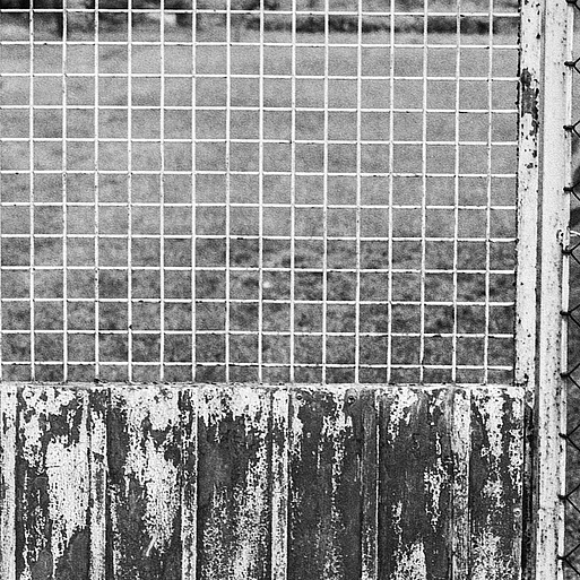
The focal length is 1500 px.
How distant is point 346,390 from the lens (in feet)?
9.70

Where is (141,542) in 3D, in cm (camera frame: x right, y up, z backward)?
(-29, -49, -300)

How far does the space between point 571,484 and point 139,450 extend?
2541 millimetres

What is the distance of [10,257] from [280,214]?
80.3 inches

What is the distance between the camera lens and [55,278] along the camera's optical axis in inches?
317

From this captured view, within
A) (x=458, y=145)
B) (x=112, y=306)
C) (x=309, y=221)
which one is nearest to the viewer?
(x=458, y=145)

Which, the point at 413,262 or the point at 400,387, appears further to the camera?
the point at 413,262

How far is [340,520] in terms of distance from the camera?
3.00 meters

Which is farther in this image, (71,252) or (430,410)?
(71,252)

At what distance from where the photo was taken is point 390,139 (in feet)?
8.52

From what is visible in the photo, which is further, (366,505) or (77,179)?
(77,179)

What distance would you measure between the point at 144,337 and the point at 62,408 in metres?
4.24

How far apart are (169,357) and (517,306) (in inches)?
159

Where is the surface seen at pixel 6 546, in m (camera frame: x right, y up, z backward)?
(-0.56, -0.50, -2.98)

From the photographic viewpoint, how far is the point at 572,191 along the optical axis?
3.07 meters

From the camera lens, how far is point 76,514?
2975 millimetres

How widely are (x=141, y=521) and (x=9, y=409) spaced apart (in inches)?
13.4

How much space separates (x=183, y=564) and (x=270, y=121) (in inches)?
357

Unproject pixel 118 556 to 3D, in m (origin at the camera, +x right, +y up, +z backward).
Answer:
(-0.34, -0.52, -3.00)

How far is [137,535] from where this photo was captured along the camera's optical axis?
2.99 meters

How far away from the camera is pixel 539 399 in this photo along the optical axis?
2941 millimetres

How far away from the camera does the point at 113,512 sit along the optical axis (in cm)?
298

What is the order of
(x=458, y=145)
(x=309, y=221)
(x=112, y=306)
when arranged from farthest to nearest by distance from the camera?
(x=309, y=221) > (x=112, y=306) > (x=458, y=145)
